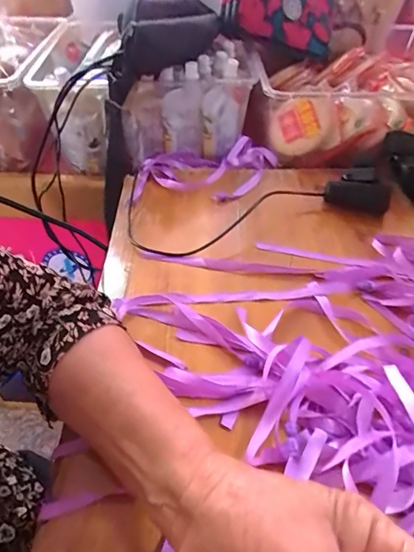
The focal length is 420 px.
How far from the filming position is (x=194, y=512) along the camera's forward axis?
18.1cm

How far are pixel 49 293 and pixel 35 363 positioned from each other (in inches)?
2.01

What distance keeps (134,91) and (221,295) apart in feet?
1.05

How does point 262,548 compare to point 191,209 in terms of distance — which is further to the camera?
point 191,209

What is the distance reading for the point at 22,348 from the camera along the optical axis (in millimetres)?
283

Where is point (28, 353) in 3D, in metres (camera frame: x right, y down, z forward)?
(-0.122, 0.053, 0.282)

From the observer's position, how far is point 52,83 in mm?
523

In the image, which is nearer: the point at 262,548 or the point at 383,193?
the point at 262,548

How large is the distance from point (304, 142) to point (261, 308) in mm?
290

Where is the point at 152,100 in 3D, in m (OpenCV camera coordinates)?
(-0.072, -0.231, 0.553)

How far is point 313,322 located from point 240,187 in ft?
0.73

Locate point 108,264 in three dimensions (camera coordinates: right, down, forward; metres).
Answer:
(-0.109, -0.012, 0.456)

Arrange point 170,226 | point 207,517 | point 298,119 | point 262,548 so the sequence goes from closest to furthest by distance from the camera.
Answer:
1. point 262,548
2. point 207,517
3. point 170,226
4. point 298,119

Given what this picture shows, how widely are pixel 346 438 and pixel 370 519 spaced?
0.12 metres

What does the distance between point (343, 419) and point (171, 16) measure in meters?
0.53

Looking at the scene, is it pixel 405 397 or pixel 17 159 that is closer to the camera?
pixel 405 397

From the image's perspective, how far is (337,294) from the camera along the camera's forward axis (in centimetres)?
38.7

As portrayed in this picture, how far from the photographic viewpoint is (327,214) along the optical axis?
1.642 ft

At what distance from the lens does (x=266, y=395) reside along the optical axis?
1.016ft

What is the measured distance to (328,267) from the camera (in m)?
0.42

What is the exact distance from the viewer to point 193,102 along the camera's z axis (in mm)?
570

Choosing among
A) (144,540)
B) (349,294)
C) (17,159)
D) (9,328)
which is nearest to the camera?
(144,540)

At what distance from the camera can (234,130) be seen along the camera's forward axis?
596 millimetres
